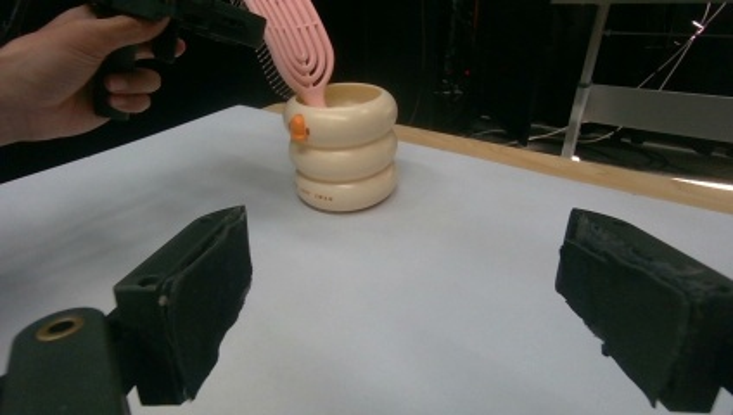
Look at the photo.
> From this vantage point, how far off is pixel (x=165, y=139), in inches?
Its depth is about 21.4 in.
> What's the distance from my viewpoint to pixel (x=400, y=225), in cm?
About 33.0 cm.
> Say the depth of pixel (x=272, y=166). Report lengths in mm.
It's roughly 446 mm from the lens.
